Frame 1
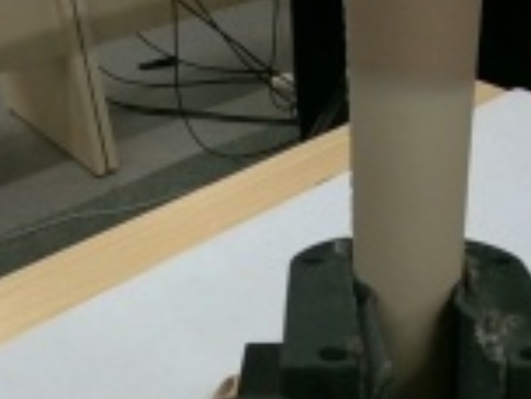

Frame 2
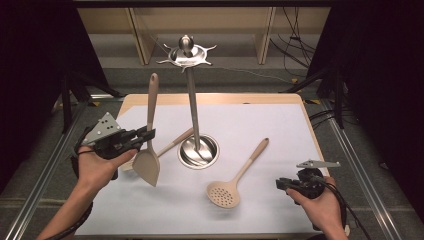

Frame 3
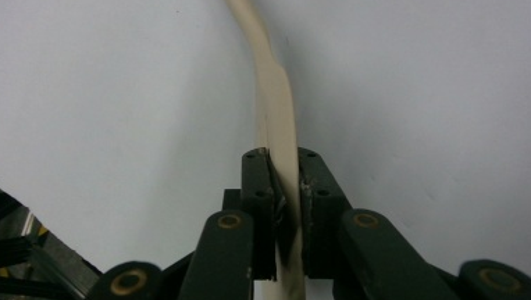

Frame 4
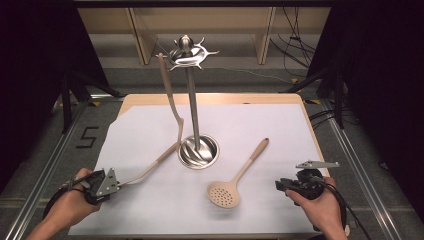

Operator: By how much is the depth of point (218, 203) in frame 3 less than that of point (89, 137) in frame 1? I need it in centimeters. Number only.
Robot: 175.1
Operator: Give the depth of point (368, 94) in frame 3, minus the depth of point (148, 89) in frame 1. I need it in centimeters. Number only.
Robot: -221.6
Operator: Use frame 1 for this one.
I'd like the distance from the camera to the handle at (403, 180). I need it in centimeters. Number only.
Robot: 8.6
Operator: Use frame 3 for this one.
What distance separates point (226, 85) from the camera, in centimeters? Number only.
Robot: 18.2
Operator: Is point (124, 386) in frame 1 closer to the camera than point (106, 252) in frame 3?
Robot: no
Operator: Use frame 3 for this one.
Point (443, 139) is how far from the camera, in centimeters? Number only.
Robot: 13.8
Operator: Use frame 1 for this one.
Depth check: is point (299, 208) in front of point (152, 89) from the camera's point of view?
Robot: yes
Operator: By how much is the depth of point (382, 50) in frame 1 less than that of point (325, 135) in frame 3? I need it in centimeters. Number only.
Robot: 7.8
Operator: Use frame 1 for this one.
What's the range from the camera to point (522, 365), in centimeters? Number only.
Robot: 7.4
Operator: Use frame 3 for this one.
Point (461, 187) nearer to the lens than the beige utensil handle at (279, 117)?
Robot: no
